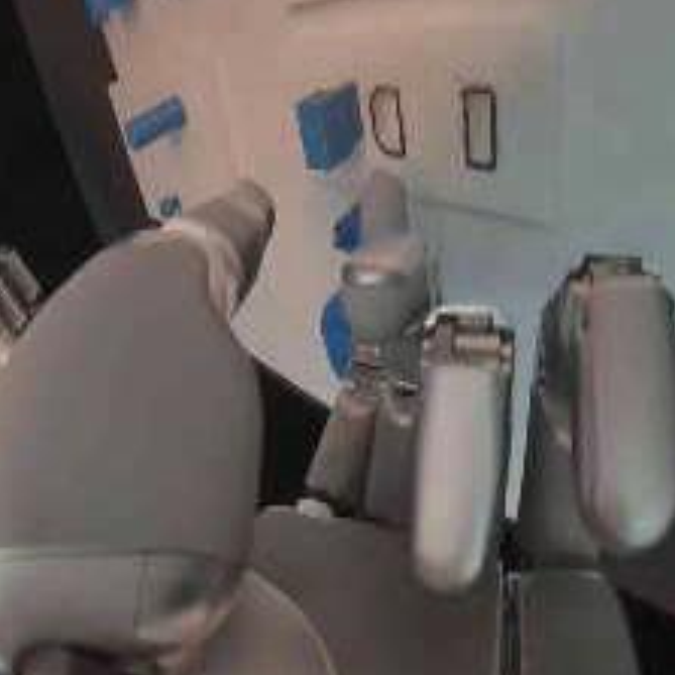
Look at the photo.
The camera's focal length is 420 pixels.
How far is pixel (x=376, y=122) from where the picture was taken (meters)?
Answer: Close to 0.155 meters.
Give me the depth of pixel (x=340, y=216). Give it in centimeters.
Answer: It's roughly 20.2 centimeters from the lens.
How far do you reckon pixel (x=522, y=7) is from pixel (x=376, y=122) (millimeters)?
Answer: My estimate is 68 millimeters.
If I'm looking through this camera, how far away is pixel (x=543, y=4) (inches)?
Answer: 3.9 inches from the camera.
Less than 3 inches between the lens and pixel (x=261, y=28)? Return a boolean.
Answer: false
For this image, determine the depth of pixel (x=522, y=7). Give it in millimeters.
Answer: Depth: 103 millimeters.
